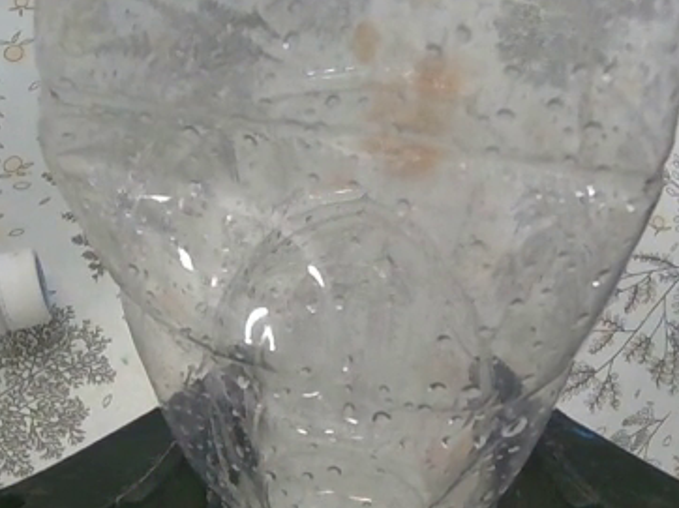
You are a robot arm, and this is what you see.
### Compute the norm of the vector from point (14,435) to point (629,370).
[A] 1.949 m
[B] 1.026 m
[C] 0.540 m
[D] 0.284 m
D

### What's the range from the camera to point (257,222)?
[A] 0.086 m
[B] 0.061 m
B

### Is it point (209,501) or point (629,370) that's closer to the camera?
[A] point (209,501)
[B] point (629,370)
A

